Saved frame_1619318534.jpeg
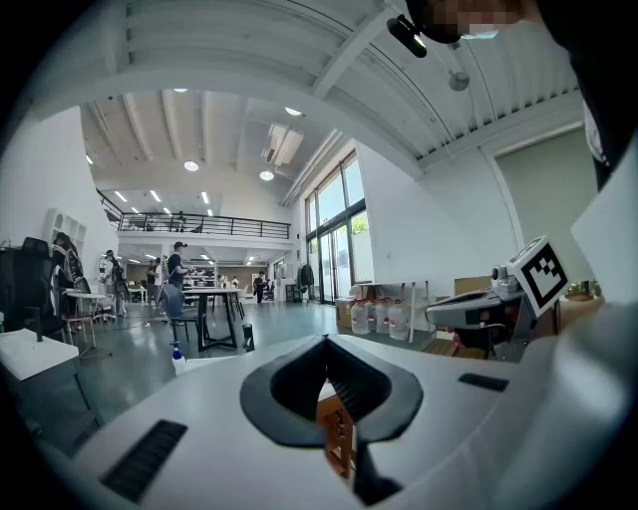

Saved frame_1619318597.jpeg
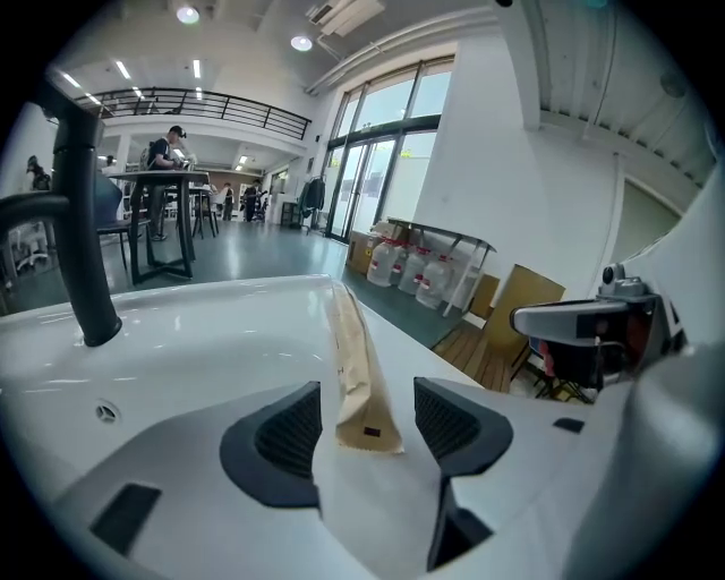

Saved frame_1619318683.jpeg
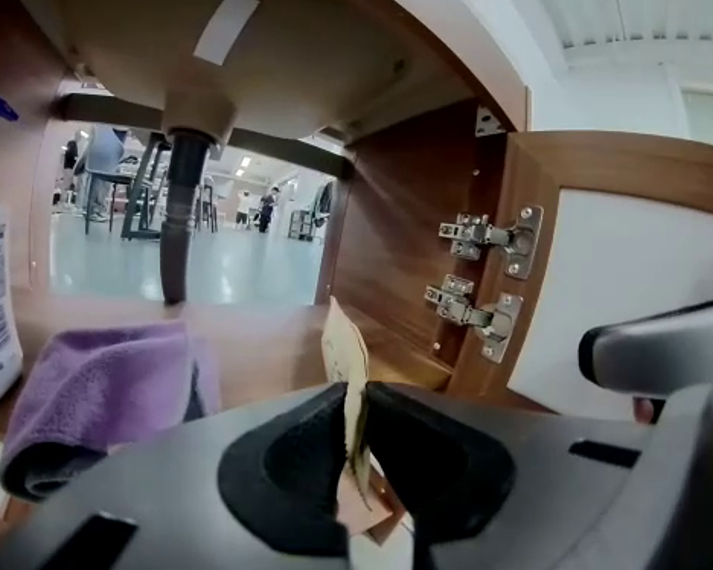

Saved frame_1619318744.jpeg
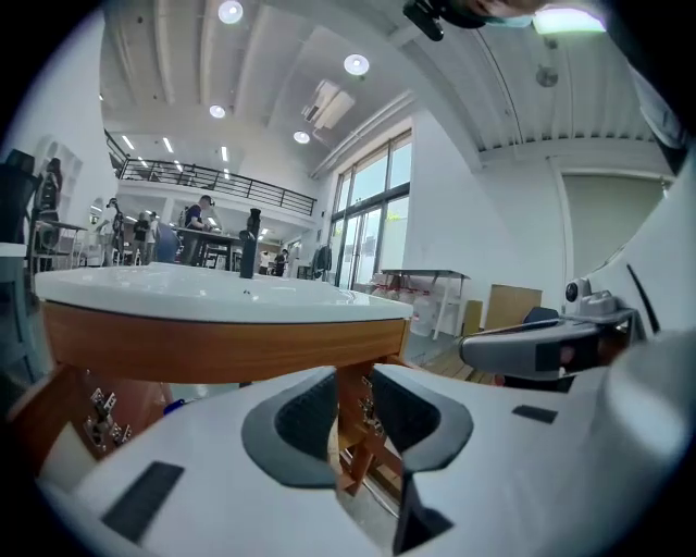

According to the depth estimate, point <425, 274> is 6.6 ft from the camera.
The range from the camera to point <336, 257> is 16.8 ft.
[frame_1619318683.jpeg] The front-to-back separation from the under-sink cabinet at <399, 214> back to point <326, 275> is 0.6 ft.
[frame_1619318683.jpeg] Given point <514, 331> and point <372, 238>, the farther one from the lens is point <372, 238>.
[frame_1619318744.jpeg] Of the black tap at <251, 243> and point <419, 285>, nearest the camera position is the black tap at <251, 243>.
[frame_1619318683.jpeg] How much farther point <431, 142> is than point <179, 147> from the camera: 0.3 ft.
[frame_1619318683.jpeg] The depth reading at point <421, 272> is 0.9 ft.
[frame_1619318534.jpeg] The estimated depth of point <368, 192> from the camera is 9.7 ft.
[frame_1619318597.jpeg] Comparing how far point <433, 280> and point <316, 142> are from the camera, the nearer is point <433, 280>.
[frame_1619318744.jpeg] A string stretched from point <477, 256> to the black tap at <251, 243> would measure 7.7 ft.
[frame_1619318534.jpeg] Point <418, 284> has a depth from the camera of 6.7 ft.
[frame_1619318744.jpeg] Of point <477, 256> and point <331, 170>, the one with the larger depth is point <331, 170>.
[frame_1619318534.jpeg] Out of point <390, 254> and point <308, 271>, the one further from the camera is point <308, 271>.
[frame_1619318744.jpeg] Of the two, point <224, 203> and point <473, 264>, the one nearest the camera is point <473, 264>.
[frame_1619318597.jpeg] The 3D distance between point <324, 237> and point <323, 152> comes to 8.1 ft.
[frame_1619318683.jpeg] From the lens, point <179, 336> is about 0.4 ft away.
